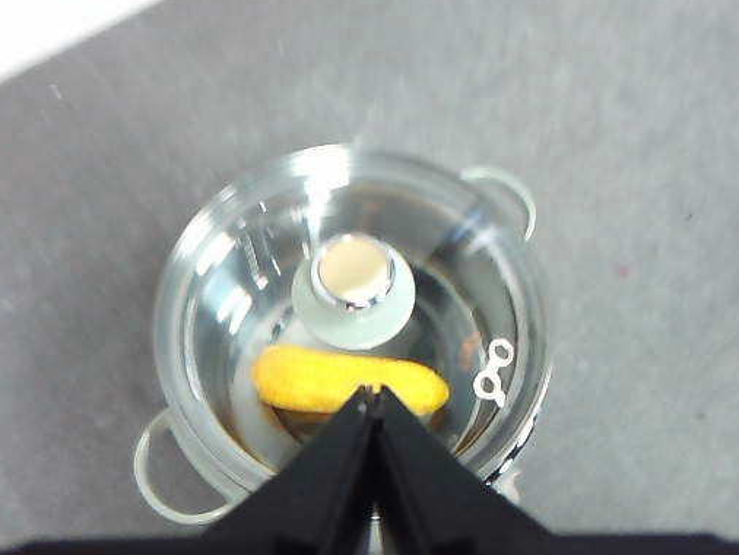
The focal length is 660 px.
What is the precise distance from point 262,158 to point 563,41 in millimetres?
343

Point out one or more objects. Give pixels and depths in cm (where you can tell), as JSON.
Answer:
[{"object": "lid", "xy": [232, 266], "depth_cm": 44.1}, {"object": "yellow corn", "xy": [349, 380]}, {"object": "pot", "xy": [174, 475], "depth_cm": 49.6}]

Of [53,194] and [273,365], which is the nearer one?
[273,365]

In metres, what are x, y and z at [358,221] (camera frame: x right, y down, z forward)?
(-0.008, -0.041, 0.481)

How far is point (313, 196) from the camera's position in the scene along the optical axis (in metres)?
0.461

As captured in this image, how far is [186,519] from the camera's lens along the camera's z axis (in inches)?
18.72

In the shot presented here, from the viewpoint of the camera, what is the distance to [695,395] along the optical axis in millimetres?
534

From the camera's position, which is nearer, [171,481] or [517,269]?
[517,269]

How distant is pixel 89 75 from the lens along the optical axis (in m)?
0.667

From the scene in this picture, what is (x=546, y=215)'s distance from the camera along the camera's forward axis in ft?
1.992

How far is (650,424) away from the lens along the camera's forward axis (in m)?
0.522

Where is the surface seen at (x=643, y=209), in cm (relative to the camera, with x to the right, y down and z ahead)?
(25.2, -6.3, 61.2)

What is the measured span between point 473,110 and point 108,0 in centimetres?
38.2

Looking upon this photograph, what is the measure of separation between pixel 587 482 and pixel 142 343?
1.199 feet

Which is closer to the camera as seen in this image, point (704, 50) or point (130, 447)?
point (130, 447)

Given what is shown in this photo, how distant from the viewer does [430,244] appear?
1.611 ft

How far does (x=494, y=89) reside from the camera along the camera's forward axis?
66.9 centimetres

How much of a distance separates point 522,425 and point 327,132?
36.6cm
